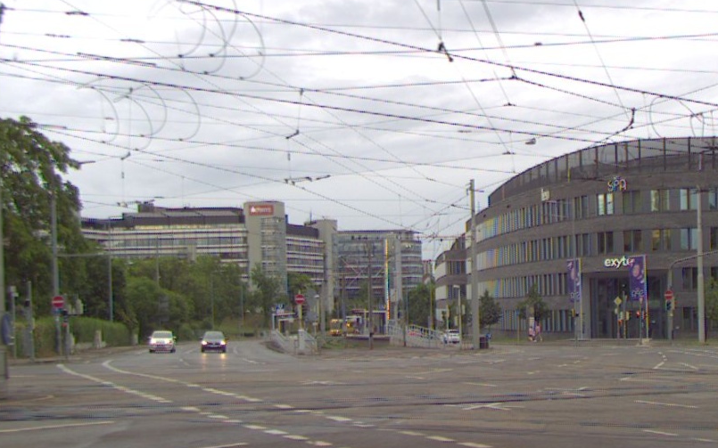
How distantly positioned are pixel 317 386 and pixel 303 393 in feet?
4.84

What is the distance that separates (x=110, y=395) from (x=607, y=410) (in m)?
8.70

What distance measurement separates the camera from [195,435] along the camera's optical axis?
10.5 m

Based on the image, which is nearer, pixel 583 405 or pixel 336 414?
pixel 336 414

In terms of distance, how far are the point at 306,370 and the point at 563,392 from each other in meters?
8.41

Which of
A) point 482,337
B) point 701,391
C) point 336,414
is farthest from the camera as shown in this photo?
point 482,337

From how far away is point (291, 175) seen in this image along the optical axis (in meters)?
26.5

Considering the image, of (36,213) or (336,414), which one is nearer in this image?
(336,414)

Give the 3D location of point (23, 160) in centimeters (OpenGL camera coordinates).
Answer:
(-2218, 389, -6043)

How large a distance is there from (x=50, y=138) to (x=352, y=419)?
55863 mm

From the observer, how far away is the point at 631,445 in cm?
970

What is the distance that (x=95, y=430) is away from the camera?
11059mm

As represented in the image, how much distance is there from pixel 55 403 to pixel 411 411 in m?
5.82

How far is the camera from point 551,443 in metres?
9.91

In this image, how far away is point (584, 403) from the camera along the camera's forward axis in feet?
47.7

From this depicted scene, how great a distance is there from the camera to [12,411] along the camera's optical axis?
13102 millimetres

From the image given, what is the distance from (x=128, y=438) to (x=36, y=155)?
54.9 m

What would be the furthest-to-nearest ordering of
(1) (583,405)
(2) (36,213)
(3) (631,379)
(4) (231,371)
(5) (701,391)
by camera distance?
(2) (36,213) > (4) (231,371) > (3) (631,379) > (5) (701,391) > (1) (583,405)

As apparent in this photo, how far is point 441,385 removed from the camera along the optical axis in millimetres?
18668

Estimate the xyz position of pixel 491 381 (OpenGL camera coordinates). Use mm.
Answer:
(2963, -3372, -19177)

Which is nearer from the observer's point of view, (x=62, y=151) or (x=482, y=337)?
(x=482, y=337)

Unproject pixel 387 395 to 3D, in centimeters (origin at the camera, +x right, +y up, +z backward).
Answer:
(53, -309, -1620)

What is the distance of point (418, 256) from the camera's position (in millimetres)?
56883
